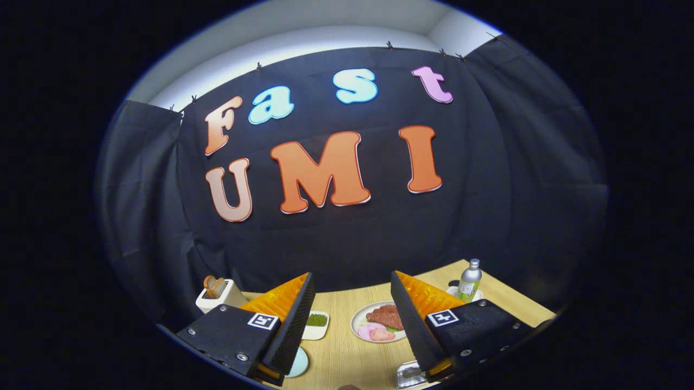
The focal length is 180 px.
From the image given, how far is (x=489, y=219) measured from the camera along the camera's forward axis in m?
0.72

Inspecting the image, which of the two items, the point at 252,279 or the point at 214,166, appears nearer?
the point at 214,166

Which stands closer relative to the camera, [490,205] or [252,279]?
[490,205]

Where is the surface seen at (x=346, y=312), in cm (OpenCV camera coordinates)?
(-1.8, 44.4, 51.2)

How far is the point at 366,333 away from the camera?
370 mm

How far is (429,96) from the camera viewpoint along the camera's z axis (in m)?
0.61

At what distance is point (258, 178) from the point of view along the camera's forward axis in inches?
27.65

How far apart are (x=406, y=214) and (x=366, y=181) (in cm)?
23.4

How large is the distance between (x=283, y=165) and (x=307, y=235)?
35.8 centimetres

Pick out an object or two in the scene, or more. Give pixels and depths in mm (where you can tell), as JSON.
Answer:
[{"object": "small white saucer", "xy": [476, 295], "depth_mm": 405}, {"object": "pale blue round dish", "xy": [299, 364]}, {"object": "white box-shaped toaster", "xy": [231, 297], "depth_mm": 412}, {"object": "round white plate", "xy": [362, 319], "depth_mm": 446}, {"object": "light wooden tabletop", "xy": [347, 355]}]

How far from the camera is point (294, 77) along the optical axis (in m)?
0.61

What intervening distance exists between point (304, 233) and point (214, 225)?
557 mm

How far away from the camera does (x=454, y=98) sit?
603mm

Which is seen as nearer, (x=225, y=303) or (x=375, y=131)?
(x=225, y=303)

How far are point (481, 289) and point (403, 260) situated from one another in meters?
0.40

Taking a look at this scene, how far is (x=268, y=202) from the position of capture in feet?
2.37

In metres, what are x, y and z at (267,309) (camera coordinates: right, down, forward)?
(-0.050, 0.073, 0.078)

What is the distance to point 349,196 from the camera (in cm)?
70.9
